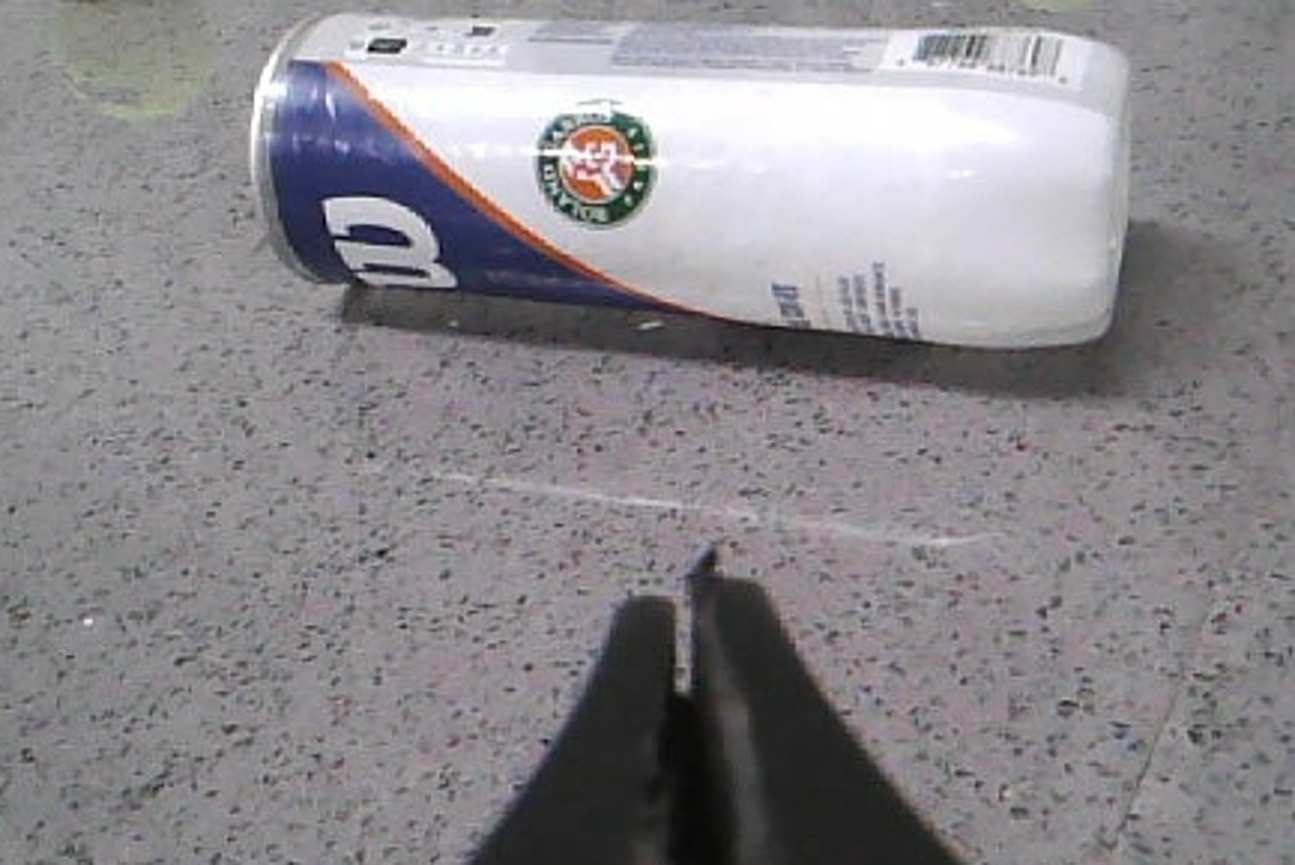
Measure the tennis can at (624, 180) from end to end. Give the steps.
Real span ≈ 21.2 cm
Edge pixels: (251, 174), (1125, 190)
Span in pixels = √((1125 - 251)² + (190 - 174)²) = 874 px
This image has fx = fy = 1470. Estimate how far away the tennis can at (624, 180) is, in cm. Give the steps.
Depth = focal length × real span / span in pixels = 1470 × 21.2 / 874 = 35.7 cm
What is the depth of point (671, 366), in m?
0.369
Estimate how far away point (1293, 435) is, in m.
0.326
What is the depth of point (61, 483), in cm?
36.2
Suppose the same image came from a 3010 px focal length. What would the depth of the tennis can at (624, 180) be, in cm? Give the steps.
Depth = focal length × real span / span in pixels = 3010 × 21.2 / 874 = 73.0 cm
